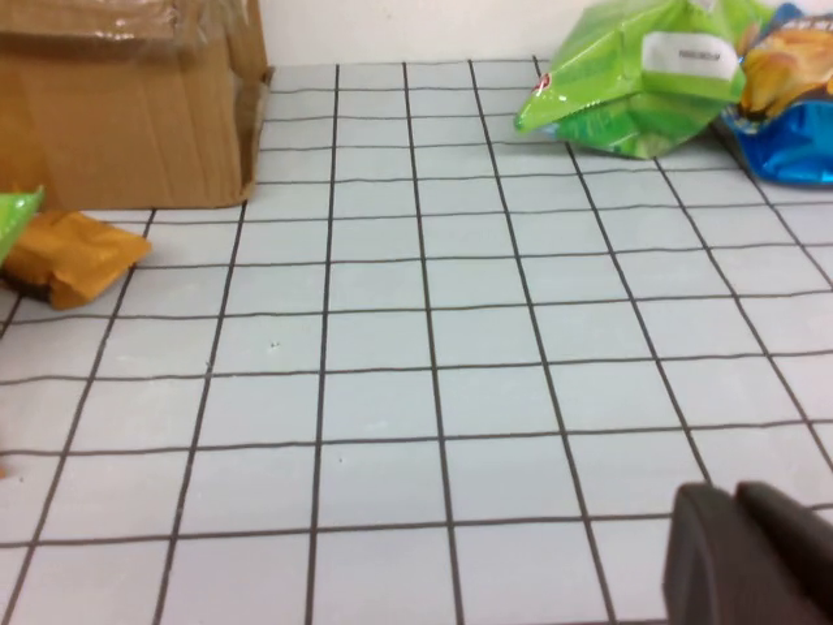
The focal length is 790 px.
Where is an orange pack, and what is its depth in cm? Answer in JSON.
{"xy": [72, 255], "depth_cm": 37.3}
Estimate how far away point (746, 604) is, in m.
0.08
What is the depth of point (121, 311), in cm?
37.5
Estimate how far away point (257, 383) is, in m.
0.34
